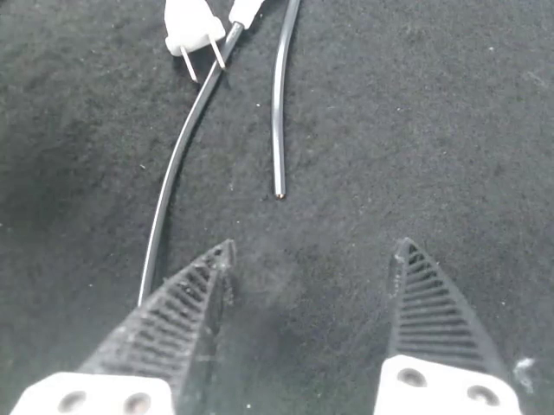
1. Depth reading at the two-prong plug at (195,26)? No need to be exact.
16 centimetres.
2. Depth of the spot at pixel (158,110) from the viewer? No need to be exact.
16 centimetres.
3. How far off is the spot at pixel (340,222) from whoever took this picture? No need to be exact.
16 centimetres.
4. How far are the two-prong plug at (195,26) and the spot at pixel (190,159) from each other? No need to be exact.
5 centimetres.
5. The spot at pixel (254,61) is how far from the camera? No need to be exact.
17 centimetres.
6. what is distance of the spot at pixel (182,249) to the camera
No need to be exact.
16 centimetres.
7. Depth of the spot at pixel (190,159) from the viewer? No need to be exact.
16 centimetres.
